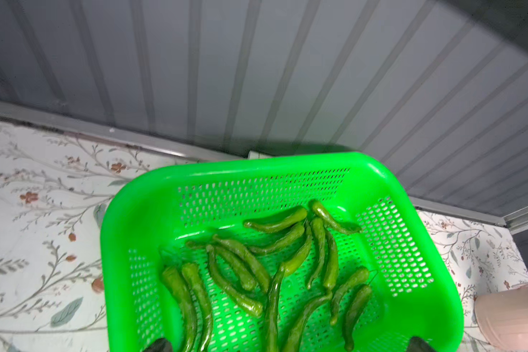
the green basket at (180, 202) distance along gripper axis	7.2 inches
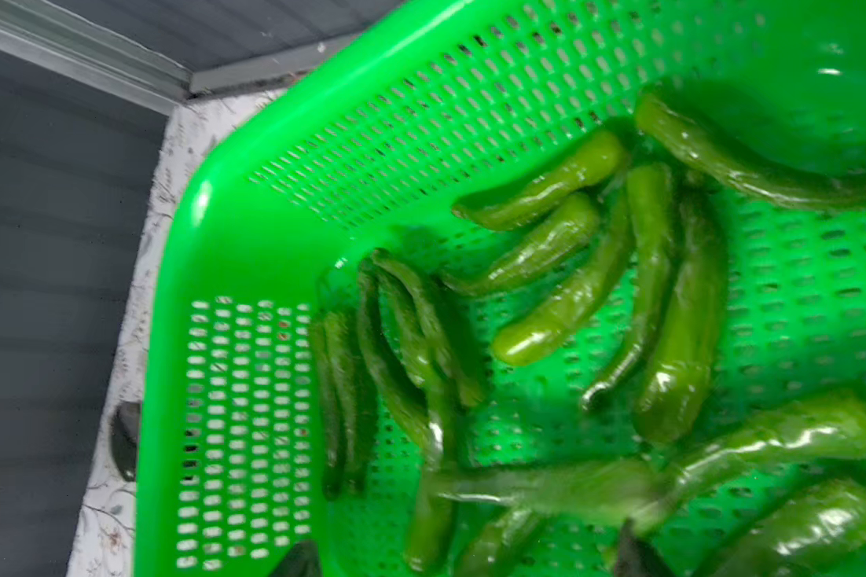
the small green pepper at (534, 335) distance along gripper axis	5.0 inches
